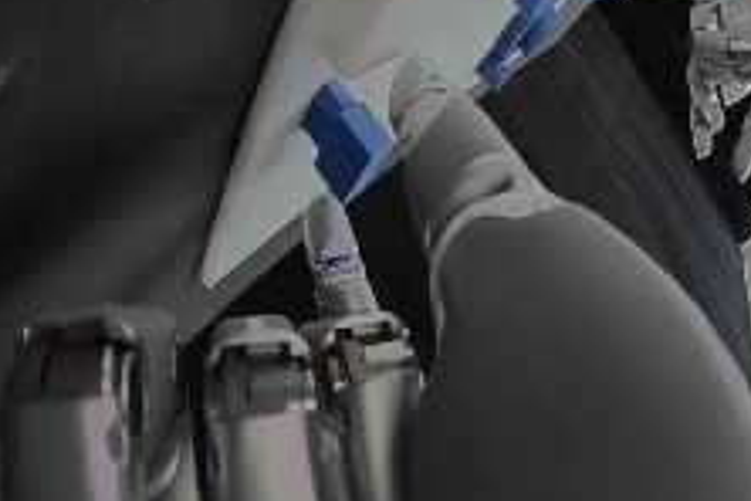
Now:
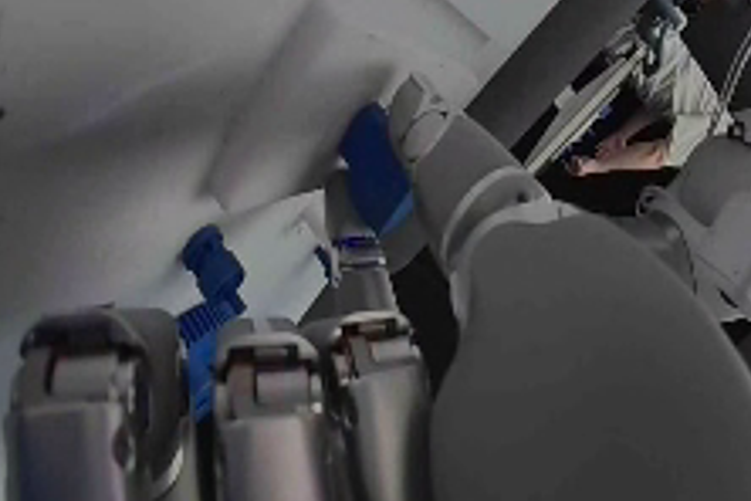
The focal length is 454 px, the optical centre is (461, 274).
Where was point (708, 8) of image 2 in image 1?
out of view
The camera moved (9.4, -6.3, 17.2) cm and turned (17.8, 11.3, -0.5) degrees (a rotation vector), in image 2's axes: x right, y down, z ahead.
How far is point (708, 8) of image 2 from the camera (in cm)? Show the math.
Same point in image 1: out of view, so can't triangulate
Depth: about 122.4 cm
